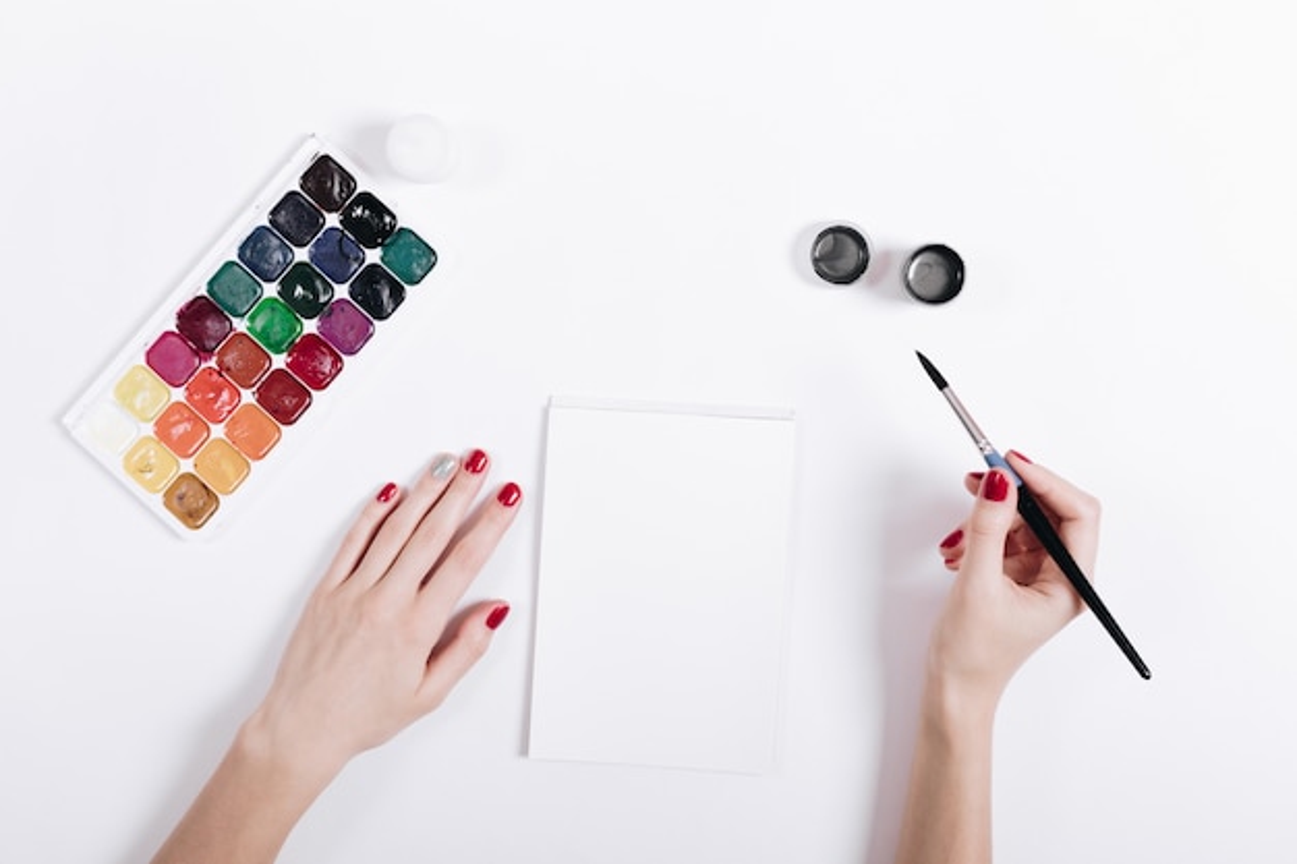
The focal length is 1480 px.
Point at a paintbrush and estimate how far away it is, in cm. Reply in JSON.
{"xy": [1041, 525], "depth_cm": 69.8}
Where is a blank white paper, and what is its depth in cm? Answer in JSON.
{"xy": [661, 587], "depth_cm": 73.9}
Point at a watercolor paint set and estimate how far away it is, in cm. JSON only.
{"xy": [251, 340], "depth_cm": 73.9}
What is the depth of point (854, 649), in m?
0.746
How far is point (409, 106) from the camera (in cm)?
74.1
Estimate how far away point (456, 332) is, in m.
0.744
